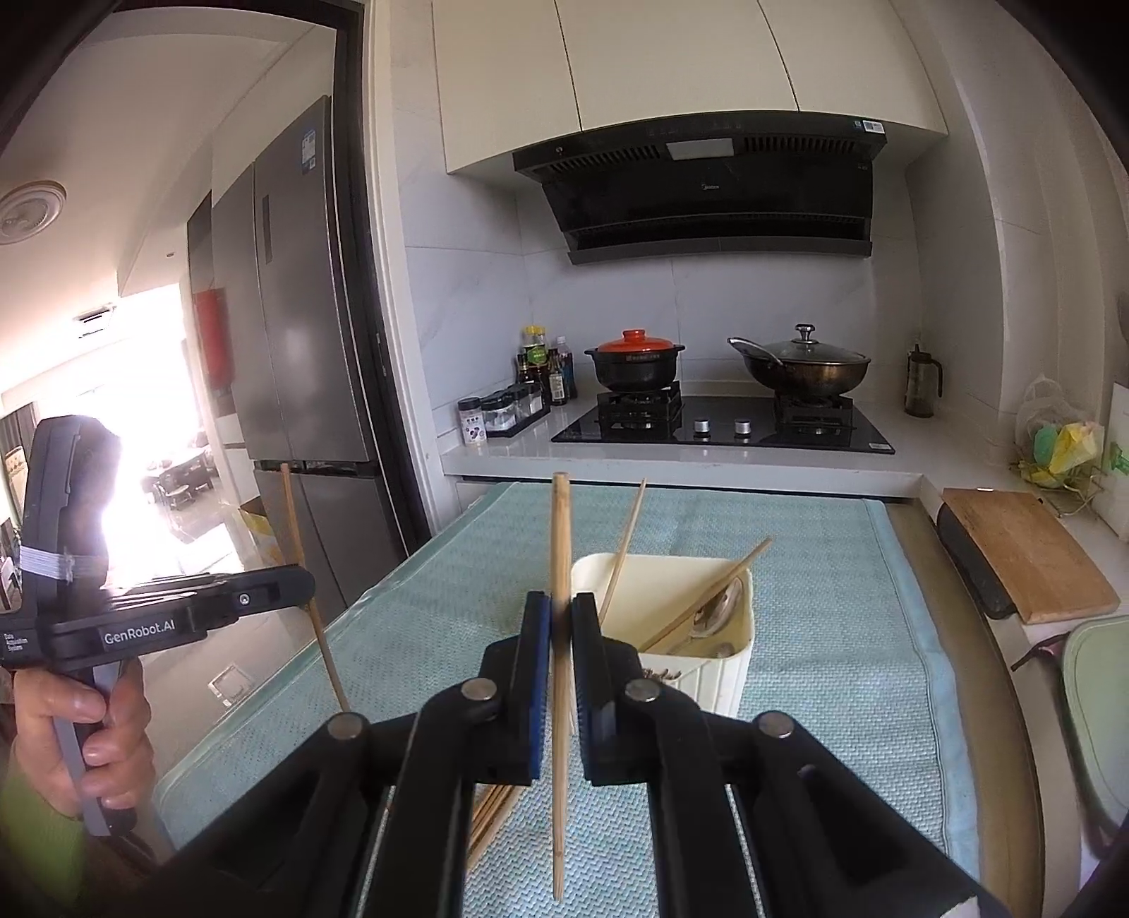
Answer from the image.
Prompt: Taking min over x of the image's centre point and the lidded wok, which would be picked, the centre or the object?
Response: the centre

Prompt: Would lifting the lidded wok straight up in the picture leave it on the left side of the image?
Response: no

